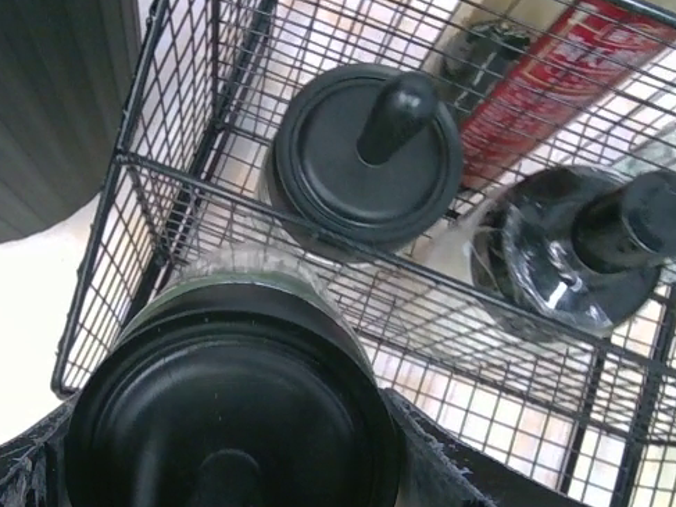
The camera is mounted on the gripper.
Tell me the width of the black lid at (367,152) in the real world. In centimetres, please. Just the number. -> 5.9
Please compare the black-capped container at (235,446) and the black lid at (367,152) and say which is nearer to the camera. -> black-capped container
Please determine how far apart the black lid at (367,152) and the black-capped container at (235,446) are. In centimetres, please. Just the number. -> 11.2
